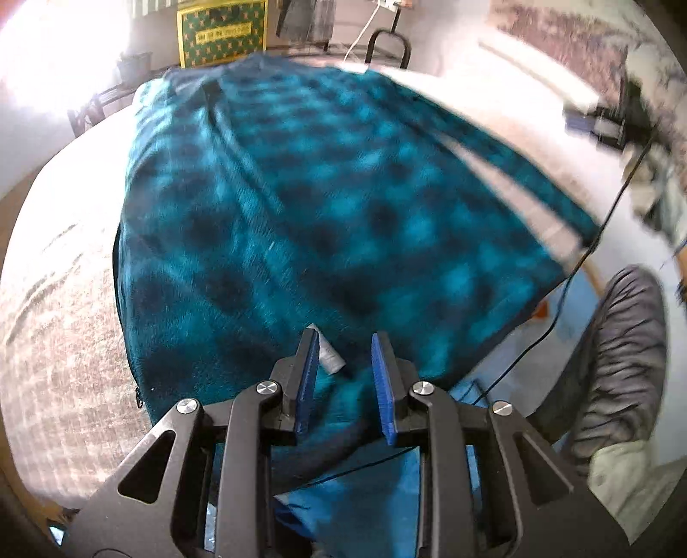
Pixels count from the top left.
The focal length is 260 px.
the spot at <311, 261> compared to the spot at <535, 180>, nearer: spot at <311, 261>
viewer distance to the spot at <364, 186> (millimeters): 245
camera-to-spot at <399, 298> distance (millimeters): 185
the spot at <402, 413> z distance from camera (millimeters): 70
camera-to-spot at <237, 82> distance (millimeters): 343
